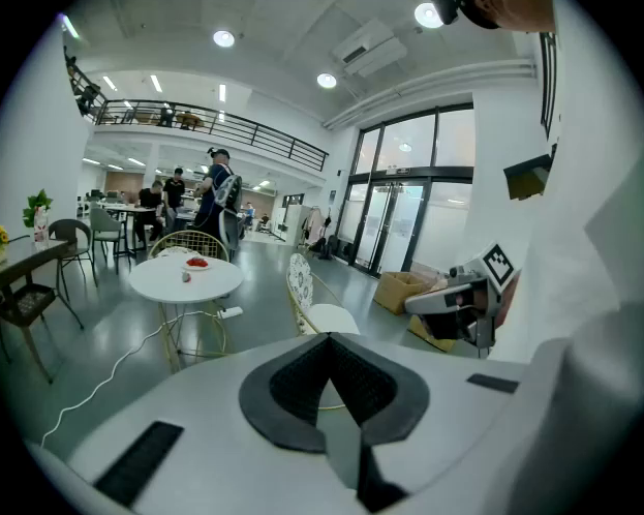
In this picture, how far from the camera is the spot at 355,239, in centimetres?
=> 436.3 centimetres
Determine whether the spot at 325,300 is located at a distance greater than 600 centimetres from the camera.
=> No
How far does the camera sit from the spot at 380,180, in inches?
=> 147.8 inches
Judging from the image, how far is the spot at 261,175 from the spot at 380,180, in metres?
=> 4.164 metres
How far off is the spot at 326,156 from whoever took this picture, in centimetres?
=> 532.5 centimetres
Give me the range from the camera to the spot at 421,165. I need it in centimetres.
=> 282.8 centimetres
